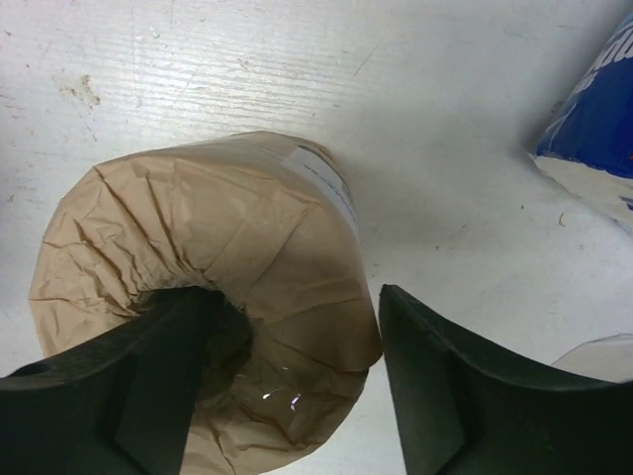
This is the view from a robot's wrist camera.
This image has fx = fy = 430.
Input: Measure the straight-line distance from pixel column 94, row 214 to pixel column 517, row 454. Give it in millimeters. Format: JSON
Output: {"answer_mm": 109}
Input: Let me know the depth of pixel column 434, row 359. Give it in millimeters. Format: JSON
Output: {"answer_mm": 90}
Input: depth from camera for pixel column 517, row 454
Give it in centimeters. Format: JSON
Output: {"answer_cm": 6.0}
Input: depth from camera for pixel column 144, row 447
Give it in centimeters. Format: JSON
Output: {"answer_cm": 8.7}
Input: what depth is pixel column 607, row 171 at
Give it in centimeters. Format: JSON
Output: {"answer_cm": 14.6}
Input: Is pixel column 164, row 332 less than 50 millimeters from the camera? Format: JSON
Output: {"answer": false}
